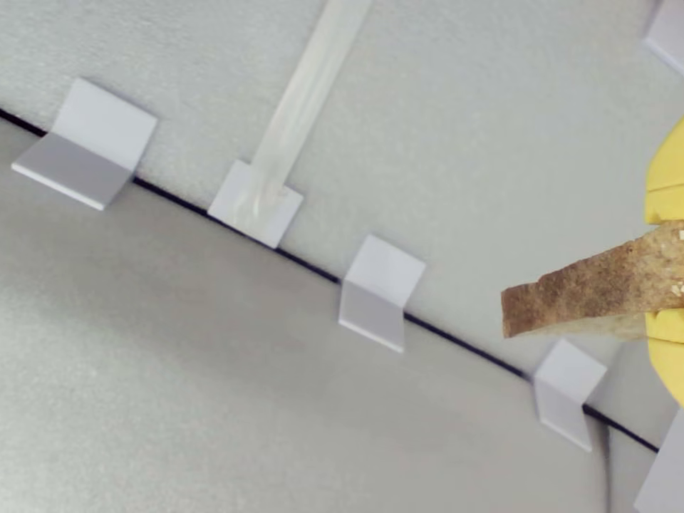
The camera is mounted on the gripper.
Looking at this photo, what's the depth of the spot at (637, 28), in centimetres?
56.6
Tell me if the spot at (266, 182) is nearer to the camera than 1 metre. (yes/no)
Yes
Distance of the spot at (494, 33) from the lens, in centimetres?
53.3
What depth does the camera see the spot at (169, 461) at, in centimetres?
36.2
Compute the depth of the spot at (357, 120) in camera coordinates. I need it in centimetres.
50.2
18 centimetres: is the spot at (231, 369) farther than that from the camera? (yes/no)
Yes
